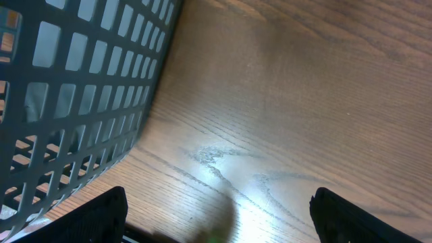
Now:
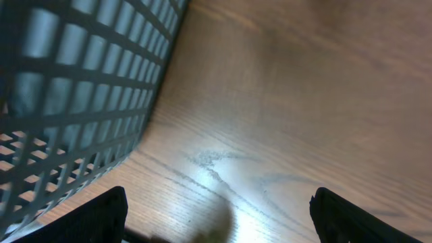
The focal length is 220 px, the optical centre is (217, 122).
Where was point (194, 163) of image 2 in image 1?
[194, 160]
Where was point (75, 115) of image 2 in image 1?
[61, 118]
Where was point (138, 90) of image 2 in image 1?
[133, 87]
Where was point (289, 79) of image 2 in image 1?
[294, 72]
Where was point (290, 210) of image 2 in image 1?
[294, 209]
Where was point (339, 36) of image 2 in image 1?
[350, 25]
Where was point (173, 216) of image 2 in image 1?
[175, 213]
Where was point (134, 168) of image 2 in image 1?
[134, 165]
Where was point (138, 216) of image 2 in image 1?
[140, 212]
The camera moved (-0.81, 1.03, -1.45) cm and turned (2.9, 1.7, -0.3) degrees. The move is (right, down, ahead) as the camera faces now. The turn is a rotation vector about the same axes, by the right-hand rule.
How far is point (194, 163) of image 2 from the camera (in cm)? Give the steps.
Match in image 1: (194, 160)
Lens distortion: small
Without the rotation = (194, 160) rotated by (-2.9, -1.7, 0.3) degrees = (187, 172)
Disparity in y = 172 - 163 = 9 px, too small to triangulate
Depth ≈ 35.0 cm
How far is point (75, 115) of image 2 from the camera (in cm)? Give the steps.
Match in image 1: (61, 118)
Lens distortion: small
Without the rotation = (61, 118) rotated by (-2.9, -1.7, 0.3) degrees = (51, 128)
Disparity in x = 51 - 75 = -24 px
Pixels from centre = 51 - 217 = -166 px
Depth = (focal length · move right - pixels from centre · move ahead) / disparity = (220 · (-0.81) - (-166) · (-1.45)) / (-24) = (-178.2 - 240.7) / (-24) = -418.9 / (-24) = 17.5 cm
